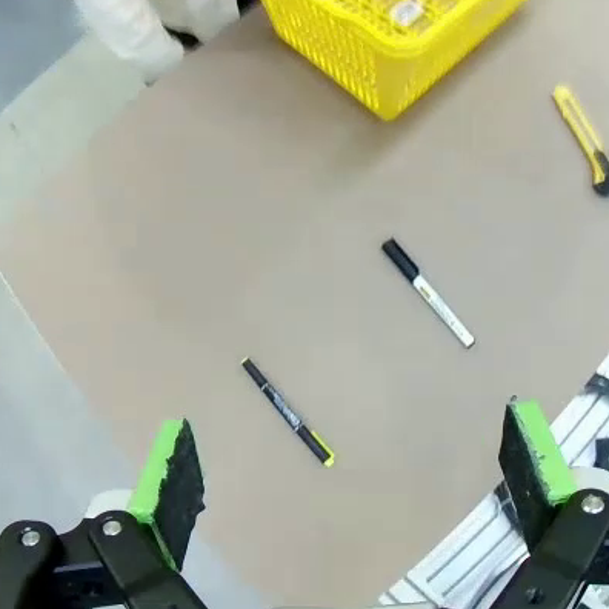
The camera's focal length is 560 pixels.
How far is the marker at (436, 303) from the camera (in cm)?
57.7
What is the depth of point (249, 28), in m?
0.661
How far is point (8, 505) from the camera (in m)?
1.283
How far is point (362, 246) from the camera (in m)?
0.580
